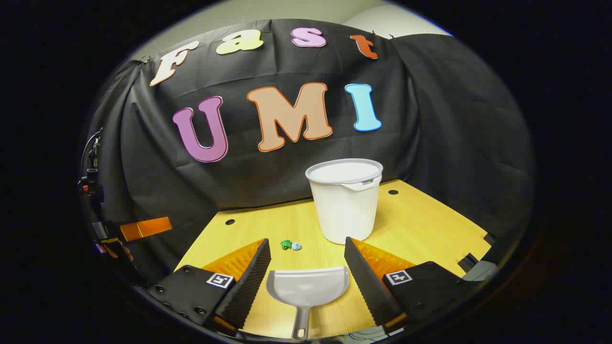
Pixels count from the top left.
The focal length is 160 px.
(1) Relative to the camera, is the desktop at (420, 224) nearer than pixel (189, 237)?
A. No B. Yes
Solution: B
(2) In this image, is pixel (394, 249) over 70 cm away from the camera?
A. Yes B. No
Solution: B
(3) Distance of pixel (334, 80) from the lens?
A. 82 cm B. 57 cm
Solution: B
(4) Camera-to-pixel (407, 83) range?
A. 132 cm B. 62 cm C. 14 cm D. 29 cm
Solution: B
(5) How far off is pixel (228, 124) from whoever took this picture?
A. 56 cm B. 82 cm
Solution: A
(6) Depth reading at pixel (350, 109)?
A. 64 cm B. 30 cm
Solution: A
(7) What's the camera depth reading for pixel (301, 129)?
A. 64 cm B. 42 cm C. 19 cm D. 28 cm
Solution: A
